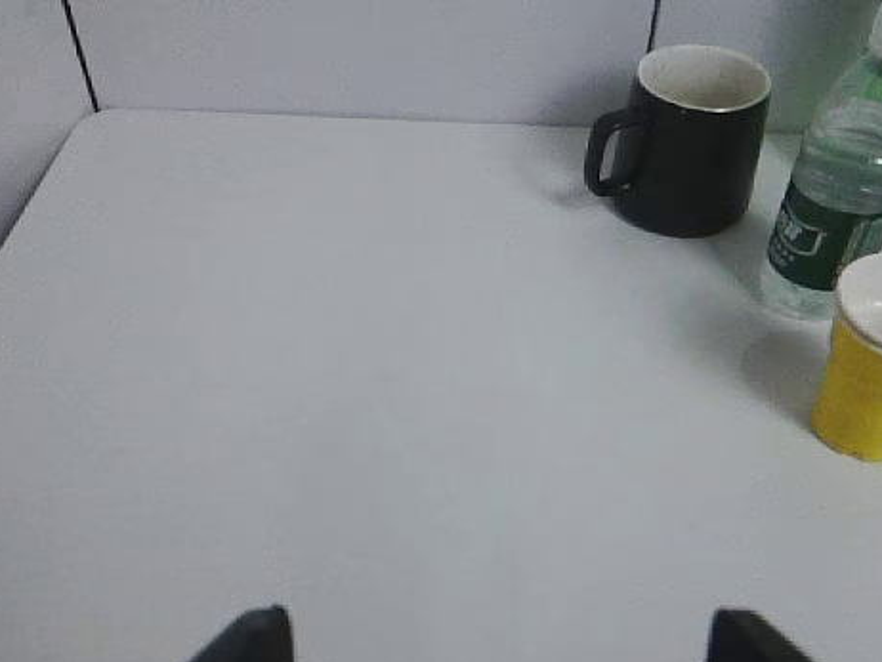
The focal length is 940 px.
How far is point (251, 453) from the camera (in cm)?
45.6
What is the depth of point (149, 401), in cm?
47.7
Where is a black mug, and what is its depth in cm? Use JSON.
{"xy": [690, 128], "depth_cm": 54.2}
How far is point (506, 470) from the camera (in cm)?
45.5
